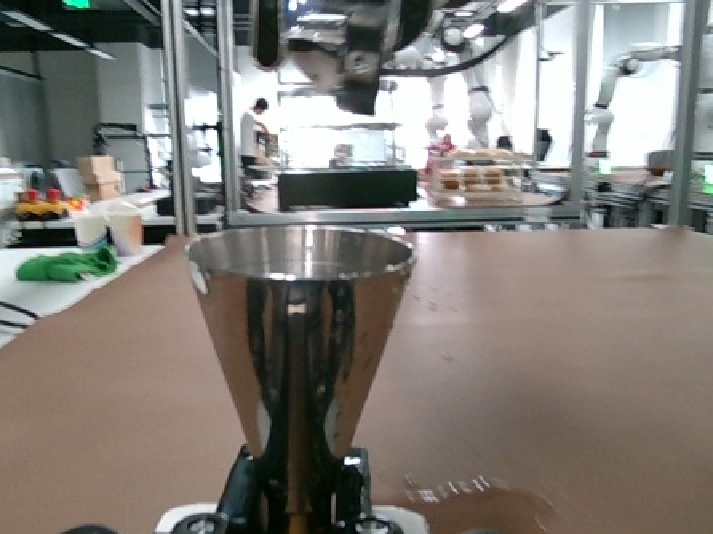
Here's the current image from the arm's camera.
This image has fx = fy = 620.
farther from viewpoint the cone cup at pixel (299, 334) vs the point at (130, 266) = point at (130, 266)
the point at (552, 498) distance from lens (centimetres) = 36.3
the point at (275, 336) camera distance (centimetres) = 10.9
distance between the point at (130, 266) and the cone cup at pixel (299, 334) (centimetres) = 116.2
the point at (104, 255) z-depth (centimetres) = 113.9
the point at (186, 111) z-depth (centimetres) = 138.7
